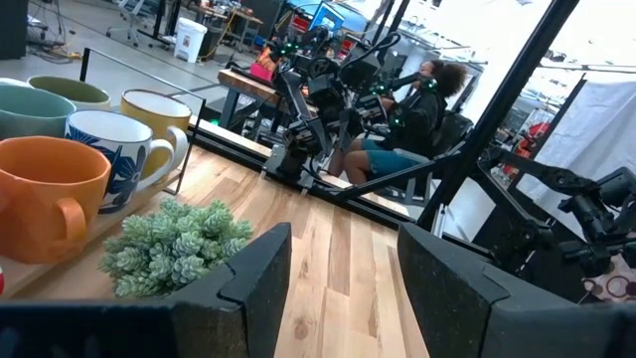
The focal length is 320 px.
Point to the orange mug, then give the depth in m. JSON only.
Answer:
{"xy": [45, 194], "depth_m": 0.265}

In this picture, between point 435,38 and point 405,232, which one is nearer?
point 405,232

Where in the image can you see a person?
[407,119]

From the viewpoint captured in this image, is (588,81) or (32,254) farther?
(588,81)

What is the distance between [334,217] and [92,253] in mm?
473

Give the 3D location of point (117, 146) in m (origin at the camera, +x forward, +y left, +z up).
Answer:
(0.351, 0.223, 0.039)

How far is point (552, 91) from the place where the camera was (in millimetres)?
3237

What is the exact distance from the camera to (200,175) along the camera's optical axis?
0.668 meters

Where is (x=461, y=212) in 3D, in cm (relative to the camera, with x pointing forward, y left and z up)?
(383.2, -168.9, -36.5)

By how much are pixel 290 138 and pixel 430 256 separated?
0.587m

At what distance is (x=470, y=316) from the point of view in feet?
0.219

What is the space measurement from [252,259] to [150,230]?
0.835 ft

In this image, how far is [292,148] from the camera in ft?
2.464

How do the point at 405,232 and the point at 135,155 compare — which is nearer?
the point at 405,232

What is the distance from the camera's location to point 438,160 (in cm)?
76.2

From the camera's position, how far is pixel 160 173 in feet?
1.457

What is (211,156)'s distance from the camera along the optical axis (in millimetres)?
766

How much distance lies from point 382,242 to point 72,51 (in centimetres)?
450.0

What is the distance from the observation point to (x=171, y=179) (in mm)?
535
